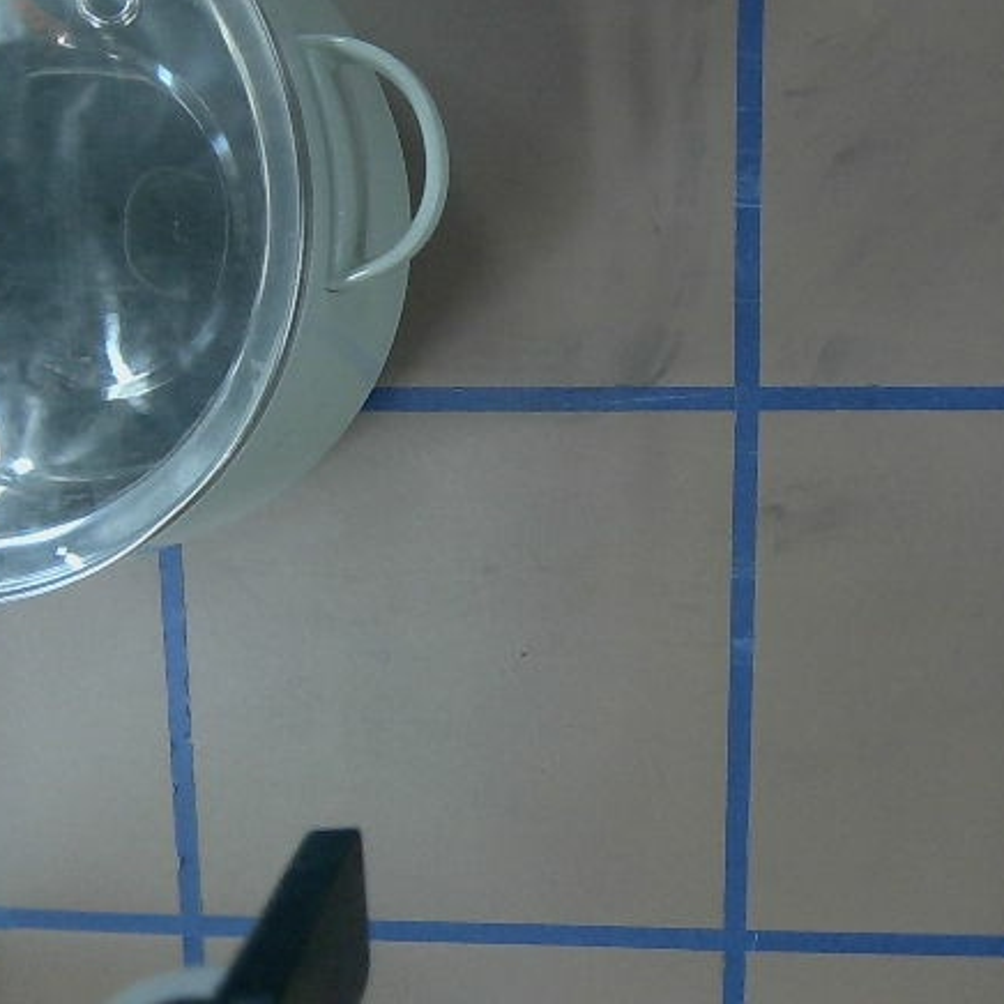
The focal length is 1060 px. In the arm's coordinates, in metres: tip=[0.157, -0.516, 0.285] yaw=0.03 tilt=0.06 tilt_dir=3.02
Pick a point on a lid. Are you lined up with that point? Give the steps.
Lid: pixel (81, 203)
Going straight down, the gripper lands at: (675, 535)
Offset right in the picture: about -0.209 m
Offset up in the picture: about 0.131 m
Picture right, in the arm's axes = (cos(yaw), sin(yaw)) = (cos(0.03), sin(0.03)) = (1.000, 0.030)
Picture up, in the arm's axes = (-sin(yaw), cos(yaw)) = (-0.030, 1.000)
Move = offset right * picture right + offset up * picture up = -0.209 * (1.000, 0.030) + 0.131 * (-0.030, 1.000) = (-0.213, 0.125) m
Goal = tip + move = (0.157, -0.516) + (-0.213, 0.125) = (-0.056, -0.391) m
Distance to move = sqrt((-0.213)^2 + 0.125^2) = 0.247 m
Lined up (within 0.02 m)? 0.247 >= 0.02, so no
